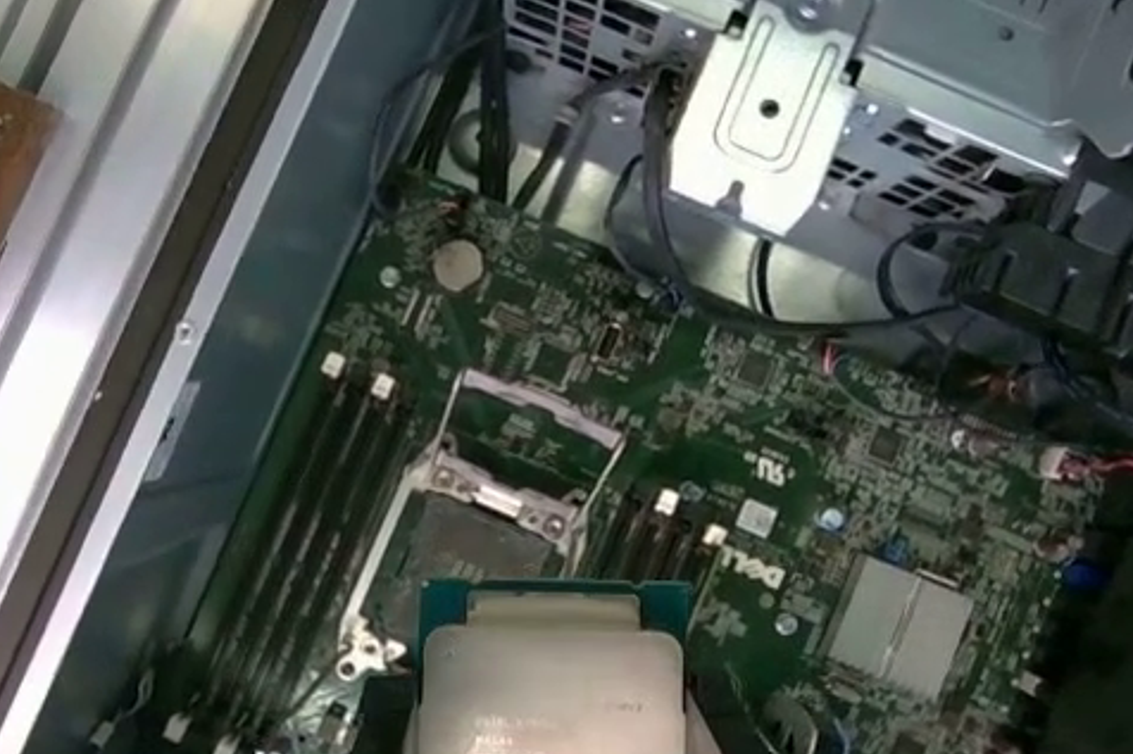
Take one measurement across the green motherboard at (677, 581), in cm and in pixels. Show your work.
Physical span ~ 30.2 cm
Edges: (282, 420), (1007, 716)
Span in the image = sqrt((1007 - 282)**2 + (716 - 420)**2) = 783 px
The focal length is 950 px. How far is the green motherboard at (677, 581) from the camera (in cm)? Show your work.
Distance from the camera = focal length * physical span / span in the image = 950 * 30.2 / 783 = 36.6 cm
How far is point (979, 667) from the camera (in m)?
0.36
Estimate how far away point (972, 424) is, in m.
0.37
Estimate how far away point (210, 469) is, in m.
0.31
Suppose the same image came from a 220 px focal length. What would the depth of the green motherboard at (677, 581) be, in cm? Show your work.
Distance from the camera = focal length * physical span / span in the image = 220 * 30.2 / 783 = 8.5 cm
